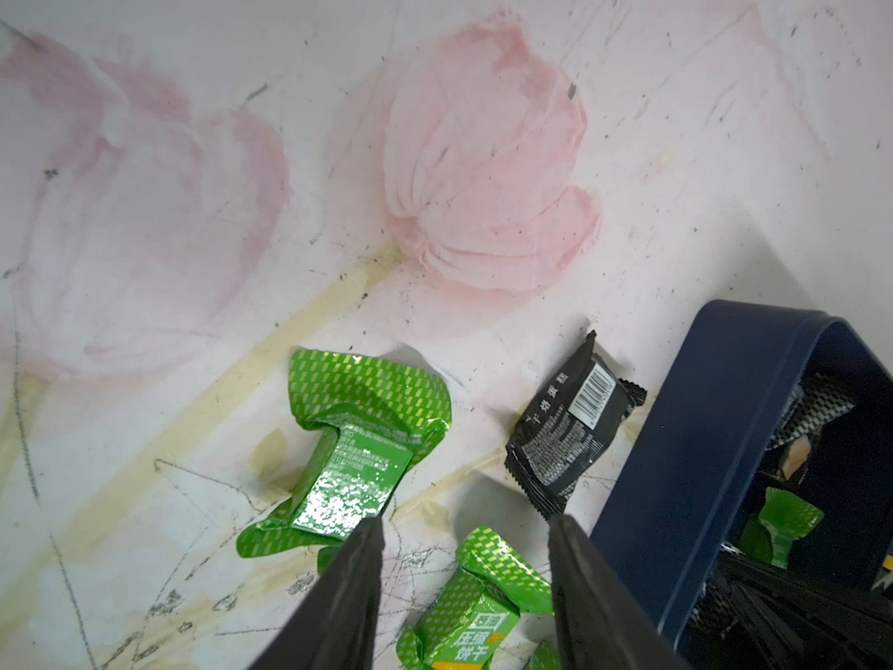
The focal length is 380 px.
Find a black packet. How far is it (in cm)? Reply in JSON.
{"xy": [576, 412], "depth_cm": 17.8}
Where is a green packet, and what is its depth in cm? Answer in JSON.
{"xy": [379, 406], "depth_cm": 15.7}
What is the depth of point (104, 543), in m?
0.13
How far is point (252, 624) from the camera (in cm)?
15.8
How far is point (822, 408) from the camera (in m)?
0.25
